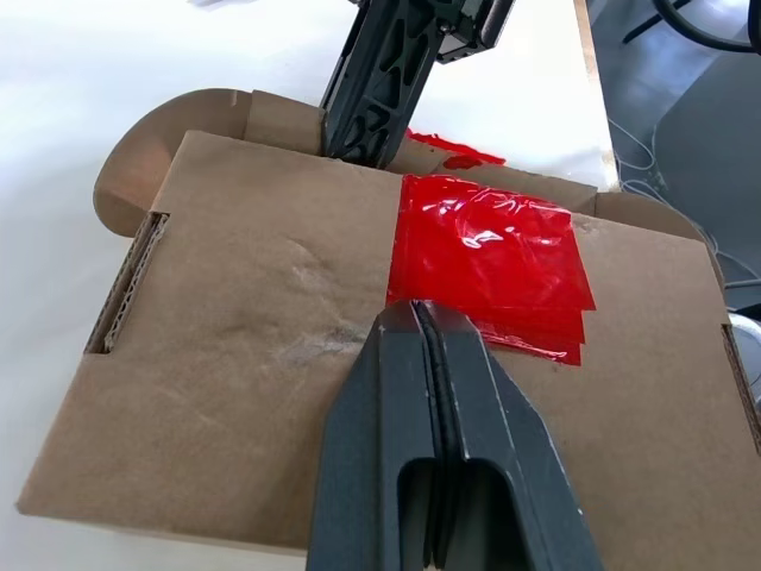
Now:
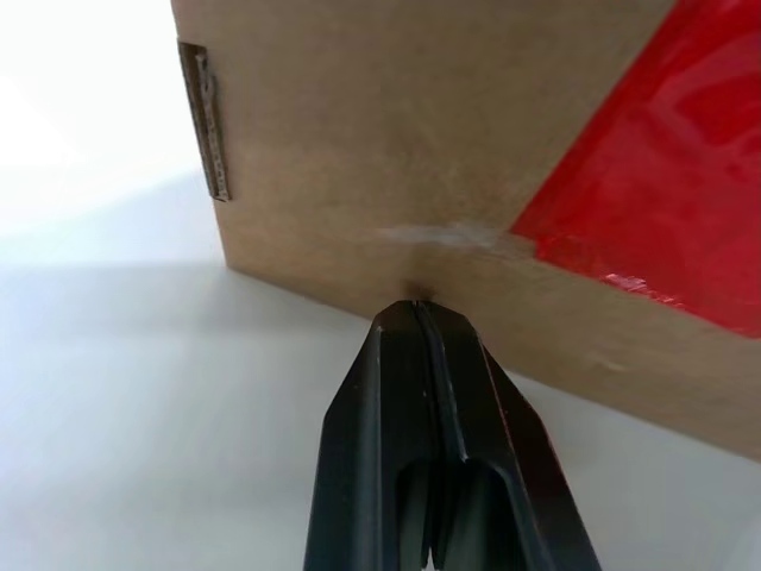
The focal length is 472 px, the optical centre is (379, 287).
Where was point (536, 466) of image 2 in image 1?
on the gripper
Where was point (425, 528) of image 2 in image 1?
on the gripper
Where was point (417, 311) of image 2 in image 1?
on the gripper
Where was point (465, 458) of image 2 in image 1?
on the gripper
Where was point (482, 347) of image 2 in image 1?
on the gripper
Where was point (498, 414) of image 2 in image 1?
on the gripper
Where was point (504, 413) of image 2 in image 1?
on the gripper
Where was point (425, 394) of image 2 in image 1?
on the gripper
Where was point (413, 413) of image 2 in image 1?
on the gripper
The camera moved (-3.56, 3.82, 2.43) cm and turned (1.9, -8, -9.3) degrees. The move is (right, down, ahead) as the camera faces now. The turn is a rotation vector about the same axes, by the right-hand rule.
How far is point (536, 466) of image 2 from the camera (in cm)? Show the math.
Match in image 1: it moves with the camera, so can't triangulate
Estimated depth: about 5.7 cm
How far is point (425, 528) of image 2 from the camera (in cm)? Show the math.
Match in image 1: it moves with the camera, so can't triangulate
Estimated depth: about 6.2 cm
